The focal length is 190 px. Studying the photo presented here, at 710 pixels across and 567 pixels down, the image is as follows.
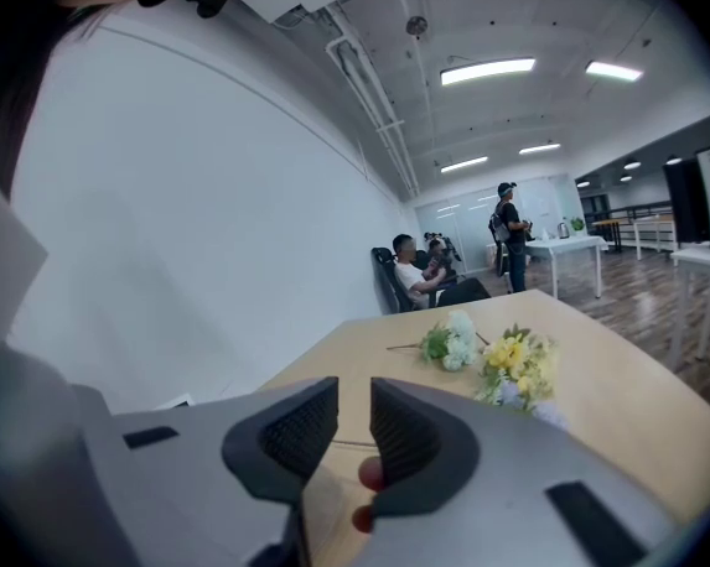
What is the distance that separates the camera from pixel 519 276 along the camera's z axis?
201.6 centimetres

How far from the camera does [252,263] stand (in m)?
0.635

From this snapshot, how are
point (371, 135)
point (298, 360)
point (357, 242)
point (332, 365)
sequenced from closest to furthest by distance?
point (332, 365) → point (298, 360) → point (357, 242) → point (371, 135)

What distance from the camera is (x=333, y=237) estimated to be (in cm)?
120.4

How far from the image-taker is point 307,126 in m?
1.131

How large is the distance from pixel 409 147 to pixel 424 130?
1.818 ft

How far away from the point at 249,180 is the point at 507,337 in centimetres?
97.3

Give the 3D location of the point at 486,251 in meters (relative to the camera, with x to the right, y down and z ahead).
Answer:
(3.110, -0.749, 3.876)

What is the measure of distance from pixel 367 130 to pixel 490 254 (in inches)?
144.81

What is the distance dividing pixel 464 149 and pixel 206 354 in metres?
5.456

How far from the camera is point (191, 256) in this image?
44.0 cm

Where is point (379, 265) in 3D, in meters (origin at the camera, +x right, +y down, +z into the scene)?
(0.258, -0.187, 1.929)

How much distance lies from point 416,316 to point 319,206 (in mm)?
867

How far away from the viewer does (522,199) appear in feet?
10.775

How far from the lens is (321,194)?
1.171 metres

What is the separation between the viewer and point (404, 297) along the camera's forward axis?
5.464ft

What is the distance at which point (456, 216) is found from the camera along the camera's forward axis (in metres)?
4.104

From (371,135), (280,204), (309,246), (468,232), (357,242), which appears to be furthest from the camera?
(468,232)

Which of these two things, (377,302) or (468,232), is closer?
(377,302)

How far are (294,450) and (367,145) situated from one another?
132.06 inches

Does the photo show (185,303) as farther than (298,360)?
No

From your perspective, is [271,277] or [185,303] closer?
[185,303]

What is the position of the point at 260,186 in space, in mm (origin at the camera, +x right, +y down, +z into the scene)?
(-414, -428, 718)
